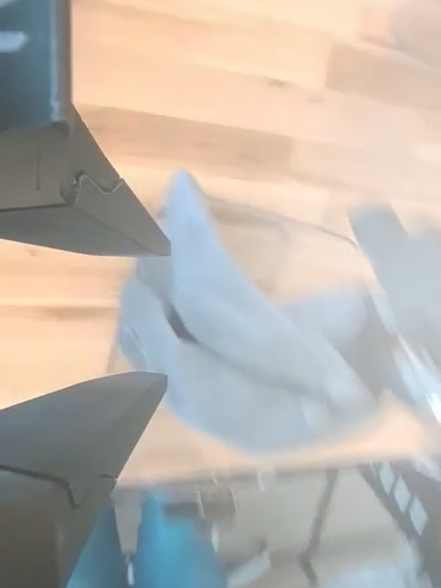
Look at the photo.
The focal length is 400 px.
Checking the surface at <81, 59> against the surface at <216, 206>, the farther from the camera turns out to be the surface at <216, 206>.
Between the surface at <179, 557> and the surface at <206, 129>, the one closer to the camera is the surface at <206, 129>.
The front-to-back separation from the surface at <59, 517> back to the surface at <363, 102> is 12.4 in.
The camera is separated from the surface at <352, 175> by 15.6 in.
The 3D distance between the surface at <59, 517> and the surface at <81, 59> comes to 13.2 in.
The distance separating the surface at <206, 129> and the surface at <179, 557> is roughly 41.5 in.
